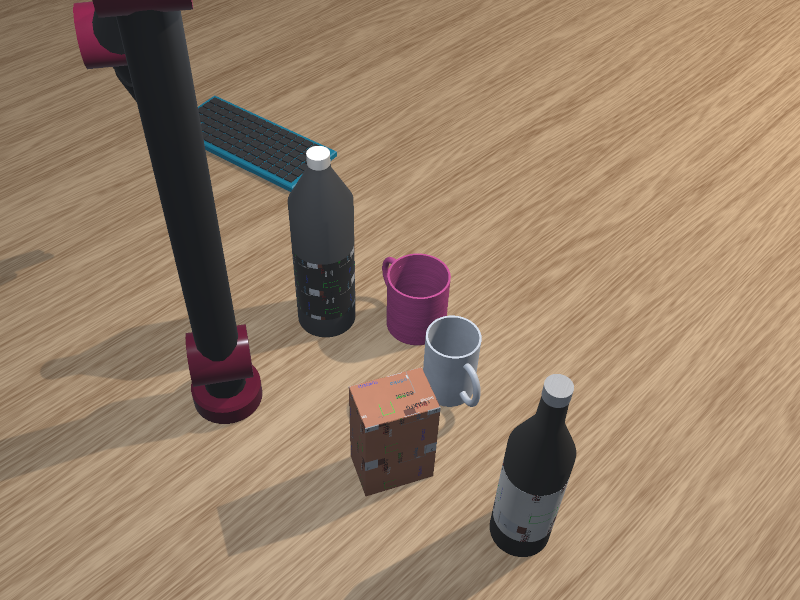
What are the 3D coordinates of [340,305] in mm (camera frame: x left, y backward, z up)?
(86, -1231, -8)

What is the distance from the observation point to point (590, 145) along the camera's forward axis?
1.611 m

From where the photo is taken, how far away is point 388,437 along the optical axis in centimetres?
101.0

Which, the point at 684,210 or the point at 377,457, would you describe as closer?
the point at 377,457

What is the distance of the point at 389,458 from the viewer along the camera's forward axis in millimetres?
1045

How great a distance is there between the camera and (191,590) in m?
1.004

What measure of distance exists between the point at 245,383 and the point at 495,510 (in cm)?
38.5

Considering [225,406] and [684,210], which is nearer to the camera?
[225,406]

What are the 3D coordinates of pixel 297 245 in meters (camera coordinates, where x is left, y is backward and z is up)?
(0.139, -1.151, 0.074)

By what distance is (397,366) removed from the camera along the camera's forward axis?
1.239 metres

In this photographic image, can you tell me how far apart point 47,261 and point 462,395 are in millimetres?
709

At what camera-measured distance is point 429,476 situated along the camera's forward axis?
3.654 ft

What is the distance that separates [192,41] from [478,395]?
1.118 meters

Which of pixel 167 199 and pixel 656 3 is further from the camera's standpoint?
pixel 656 3

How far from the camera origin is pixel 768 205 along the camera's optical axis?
4.944 ft

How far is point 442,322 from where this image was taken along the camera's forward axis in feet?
3.823

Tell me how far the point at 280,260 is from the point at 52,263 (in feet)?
1.195

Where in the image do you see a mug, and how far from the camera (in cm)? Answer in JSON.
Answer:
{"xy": [415, 282], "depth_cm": 129.4}
